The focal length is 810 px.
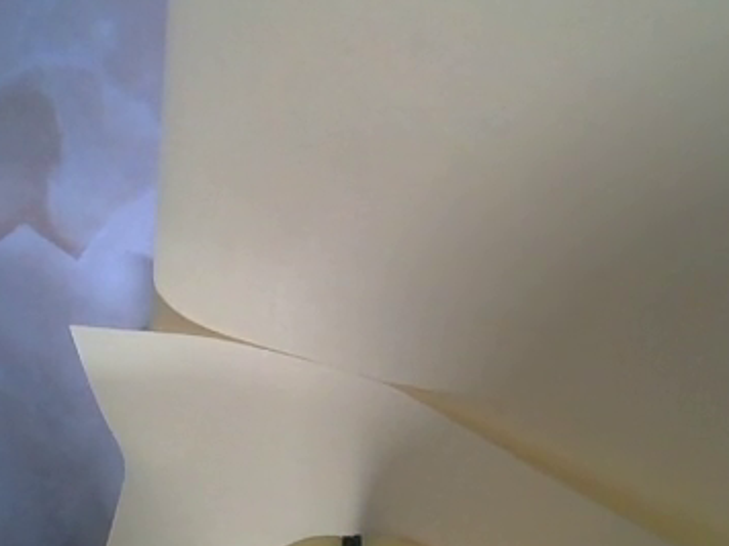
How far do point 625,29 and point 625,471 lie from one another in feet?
0.125

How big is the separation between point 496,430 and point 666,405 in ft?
0.058

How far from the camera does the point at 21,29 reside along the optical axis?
0.413 feet

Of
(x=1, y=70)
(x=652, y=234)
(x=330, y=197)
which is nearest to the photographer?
(x=652, y=234)

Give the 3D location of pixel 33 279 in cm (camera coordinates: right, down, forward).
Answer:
(-5.7, 0.1, 13.7)

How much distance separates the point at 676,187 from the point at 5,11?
0.110m

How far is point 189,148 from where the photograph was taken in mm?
104

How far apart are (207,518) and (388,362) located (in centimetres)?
4.4

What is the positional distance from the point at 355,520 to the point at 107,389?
0.164ft

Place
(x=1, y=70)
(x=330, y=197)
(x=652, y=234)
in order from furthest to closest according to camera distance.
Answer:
(x=1, y=70)
(x=330, y=197)
(x=652, y=234)

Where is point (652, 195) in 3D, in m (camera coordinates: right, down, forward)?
(0.024, -0.006, 0.067)

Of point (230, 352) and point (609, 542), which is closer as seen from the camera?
point (609, 542)

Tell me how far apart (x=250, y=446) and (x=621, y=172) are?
0.061m

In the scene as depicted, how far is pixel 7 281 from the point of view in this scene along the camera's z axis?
0.469 ft

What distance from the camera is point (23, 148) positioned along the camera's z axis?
5.18 inches

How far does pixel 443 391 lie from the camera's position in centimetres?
8.3

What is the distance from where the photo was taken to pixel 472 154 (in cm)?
7.7

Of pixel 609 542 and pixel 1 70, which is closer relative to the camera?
pixel 609 542

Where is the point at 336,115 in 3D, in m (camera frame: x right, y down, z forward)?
(-0.003, -0.017, 0.087)

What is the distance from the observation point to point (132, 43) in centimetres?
10.9

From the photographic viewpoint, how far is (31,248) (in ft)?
0.445

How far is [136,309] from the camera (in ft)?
0.388
